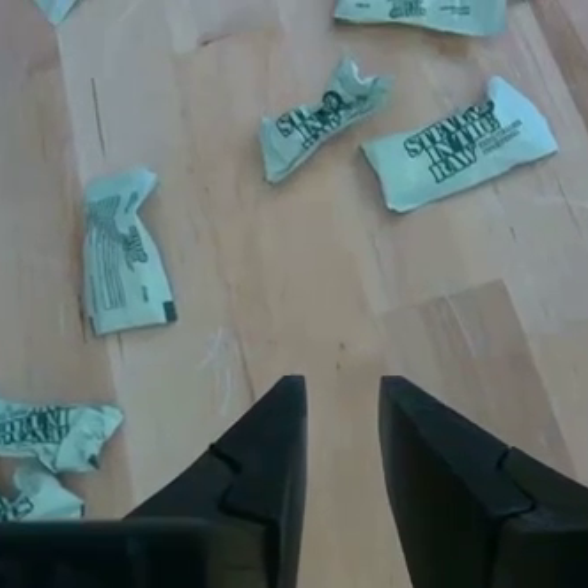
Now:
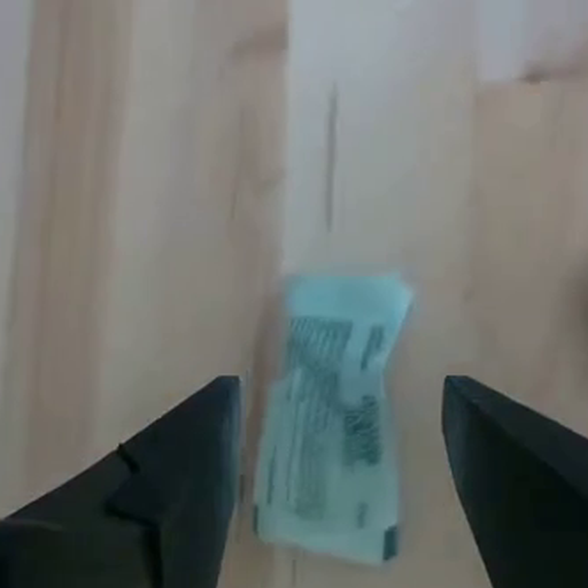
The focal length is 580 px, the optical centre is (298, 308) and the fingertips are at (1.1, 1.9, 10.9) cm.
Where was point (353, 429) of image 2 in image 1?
[128, 247]
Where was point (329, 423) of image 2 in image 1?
[115, 249]
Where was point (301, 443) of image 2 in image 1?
[104, 267]
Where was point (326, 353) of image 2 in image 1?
[107, 213]
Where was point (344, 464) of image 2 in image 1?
[128, 268]
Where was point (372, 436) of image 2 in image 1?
[140, 248]
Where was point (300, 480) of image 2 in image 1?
[108, 289]
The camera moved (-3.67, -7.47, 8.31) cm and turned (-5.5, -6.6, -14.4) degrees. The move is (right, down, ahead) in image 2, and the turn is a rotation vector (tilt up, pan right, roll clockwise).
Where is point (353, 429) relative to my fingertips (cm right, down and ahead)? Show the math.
Match in image 1: (128, 247)
Lens distortion: small
Without the rotation = (128, 247) rotated by (5.5, 6.6, 14.4) degrees = (223, 161)
Shift in y = 161 - 429 = -268 px
Pixels from centre = 161 - 308 = -147 px
Depth = (focal length × move down - pixels from centre × move ahead) / shift = (580 × (-7.47) - (-147) × 8.31) / (-268) = (-4332.6 - (-1221.57)) / (-268) = -3111.03 / (-268) = 11.6 cm
Right of the camera = (x - centre x) × depth / focal length = (353 - 298) × 11.6 / 580 = 1.1 cm
Down from the camera = (y - centre y) × depth / focal length = (429 - 308) × 11.6 / 580 = 2.4 cm
Offset = (right, down, depth) - fingertips = (1.1, 2.4, 11.6) - (1.1, 1.9, 10.9) = (0.0, 0.5, 0.7) cm
Between the fingers? yes
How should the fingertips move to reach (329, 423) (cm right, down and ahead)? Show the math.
Match in image 1: (115, 249)
Lens distortion: small
Without the rotation = (115, 249) rotated by (5.5, 6.6, 14.4) degrees = (210, 160)
Shift in y = 160 - 423 = -263 px
Pixels from centre = 160 - 308 = -148 px
Depth = (focal length × move down - pixels from centre × move ahead) / shift = (580 × (-7.47) - (-148) × 8.31) / (-263) = (-4332.6 - (-1229.88)) / (-263) = -3102.72 / (-263) = 11.8 cm
Right of the camera = (x - centre x) × depth / focal length = (329 - 298) × 11.8 / 580 = 0.6 cm
Down from the camera = (y - centre y) × depth / focal length = (423 - 308) × 11.8 / 580 = 2.3 cm
Offset = (right, down, depth) - fingertips = (0.6, 2.3, 11.8) - (1.1, 1.9, 10.9) = (-0.5, 0.4, 0.9) cm
Between the fingers? maybe
